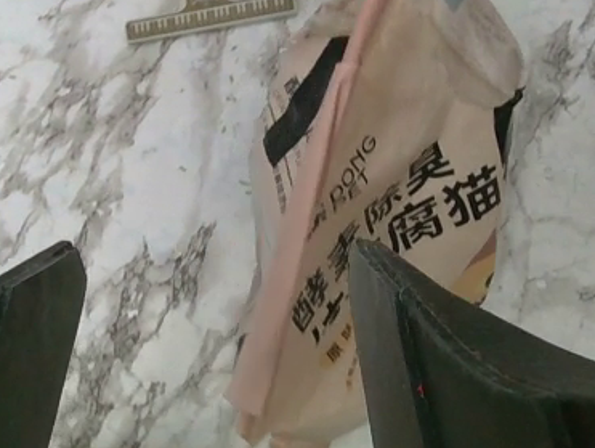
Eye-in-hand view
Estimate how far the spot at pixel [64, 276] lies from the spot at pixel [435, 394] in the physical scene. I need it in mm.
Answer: approx 79 mm
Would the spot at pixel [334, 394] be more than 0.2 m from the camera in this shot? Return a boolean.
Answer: True
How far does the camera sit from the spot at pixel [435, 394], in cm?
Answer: Depth: 8.9 cm.
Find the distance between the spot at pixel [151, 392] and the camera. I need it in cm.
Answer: Maybe 45.6 cm.
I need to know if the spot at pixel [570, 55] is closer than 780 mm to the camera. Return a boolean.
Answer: True
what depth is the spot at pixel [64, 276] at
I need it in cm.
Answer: Around 12.9 cm.
